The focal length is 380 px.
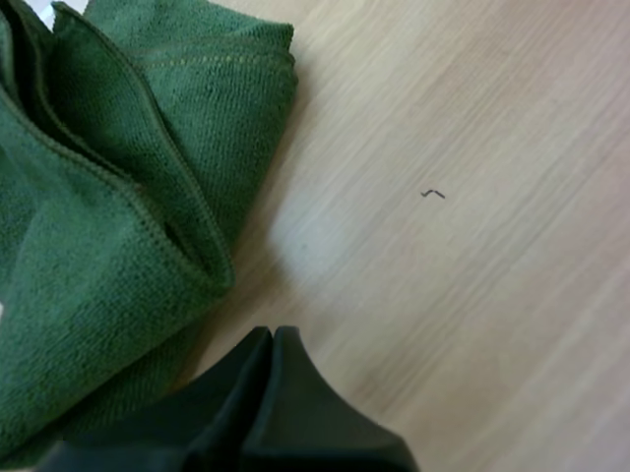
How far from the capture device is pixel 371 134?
178mm

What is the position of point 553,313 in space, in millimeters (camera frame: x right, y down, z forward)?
(85, 27, 137)

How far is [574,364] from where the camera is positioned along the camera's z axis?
0.131 m

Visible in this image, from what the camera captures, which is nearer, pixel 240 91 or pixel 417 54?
pixel 240 91

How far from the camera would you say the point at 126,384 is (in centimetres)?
15.1

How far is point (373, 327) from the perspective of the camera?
0.506ft

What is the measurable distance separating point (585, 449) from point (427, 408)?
1.97 inches

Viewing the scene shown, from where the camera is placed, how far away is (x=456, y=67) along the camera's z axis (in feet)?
0.571

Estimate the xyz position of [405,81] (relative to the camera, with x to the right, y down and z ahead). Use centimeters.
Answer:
(4.1, -7.5, 18.0)

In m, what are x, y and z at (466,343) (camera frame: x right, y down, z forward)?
(0.055, 0.039, 0.143)

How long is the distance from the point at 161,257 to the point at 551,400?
141mm

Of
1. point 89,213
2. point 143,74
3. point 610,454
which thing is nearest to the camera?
point 610,454

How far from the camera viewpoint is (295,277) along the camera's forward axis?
170 mm

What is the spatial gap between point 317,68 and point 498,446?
185 mm

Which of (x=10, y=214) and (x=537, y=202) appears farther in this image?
(x=10, y=214)

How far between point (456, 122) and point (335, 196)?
0.204 ft

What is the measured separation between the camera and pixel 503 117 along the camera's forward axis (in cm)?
16.1

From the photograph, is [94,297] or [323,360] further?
[323,360]

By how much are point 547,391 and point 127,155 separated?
183 millimetres

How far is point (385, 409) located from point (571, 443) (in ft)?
0.202

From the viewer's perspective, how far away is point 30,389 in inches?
5.12

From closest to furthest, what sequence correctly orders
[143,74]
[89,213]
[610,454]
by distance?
[610,454] → [89,213] → [143,74]

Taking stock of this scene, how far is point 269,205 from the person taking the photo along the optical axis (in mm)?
184
